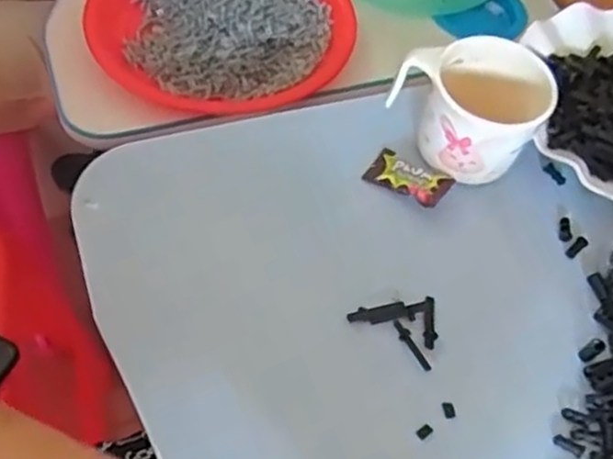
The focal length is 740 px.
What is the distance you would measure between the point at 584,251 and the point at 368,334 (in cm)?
15.9

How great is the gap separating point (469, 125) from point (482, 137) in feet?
0.04

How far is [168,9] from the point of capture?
66.6 cm

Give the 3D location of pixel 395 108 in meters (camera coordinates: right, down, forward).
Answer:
(0.062, -0.084, 0.511)

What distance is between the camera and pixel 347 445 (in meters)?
0.41

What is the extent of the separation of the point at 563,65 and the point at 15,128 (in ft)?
2.17

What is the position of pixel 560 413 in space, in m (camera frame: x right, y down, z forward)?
(0.144, 0.105, 0.421)

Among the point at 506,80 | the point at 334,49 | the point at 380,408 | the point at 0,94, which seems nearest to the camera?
the point at 380,408

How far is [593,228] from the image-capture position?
0.49 meters

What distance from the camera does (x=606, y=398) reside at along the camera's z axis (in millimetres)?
422

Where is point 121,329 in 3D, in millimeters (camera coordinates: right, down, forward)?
(-107, 58, 423)

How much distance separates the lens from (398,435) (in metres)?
0.41

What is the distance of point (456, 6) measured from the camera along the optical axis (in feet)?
2.34

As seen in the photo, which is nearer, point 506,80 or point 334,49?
point 506,80

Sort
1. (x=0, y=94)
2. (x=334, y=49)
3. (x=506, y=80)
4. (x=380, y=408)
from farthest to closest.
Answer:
(x=0, y=94), (x=334, y=49), (x=506, y=80), (x=380, y=408)

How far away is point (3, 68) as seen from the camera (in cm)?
85.6

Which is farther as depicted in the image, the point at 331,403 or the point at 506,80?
the point at 506,80

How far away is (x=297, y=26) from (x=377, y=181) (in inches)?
8.92

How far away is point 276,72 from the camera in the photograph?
0.62 metres

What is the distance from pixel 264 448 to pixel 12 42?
68.3 cm

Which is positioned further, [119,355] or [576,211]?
[576,211]

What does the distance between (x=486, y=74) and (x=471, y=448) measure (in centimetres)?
23.5

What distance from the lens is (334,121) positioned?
514mm
